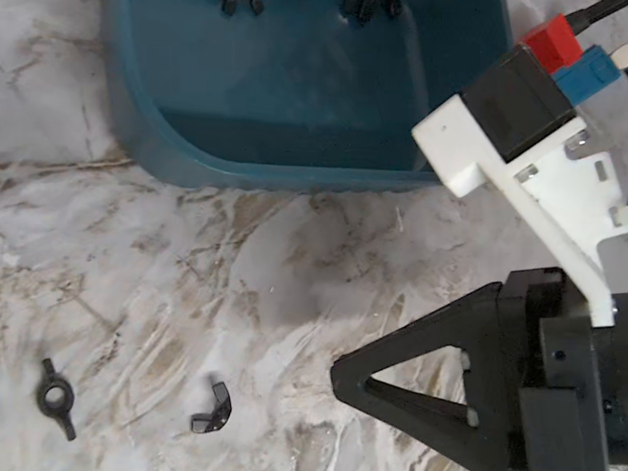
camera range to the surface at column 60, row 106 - 25 cm
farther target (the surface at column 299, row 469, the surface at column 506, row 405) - The surface at column 299, row 469
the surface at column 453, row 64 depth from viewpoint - 37 cm
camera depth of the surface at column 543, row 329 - 18 cm
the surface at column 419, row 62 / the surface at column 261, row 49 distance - 12 cm
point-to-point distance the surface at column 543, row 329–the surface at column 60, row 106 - 22 cm
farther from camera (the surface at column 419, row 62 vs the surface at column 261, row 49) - The surface at column 419, row 62
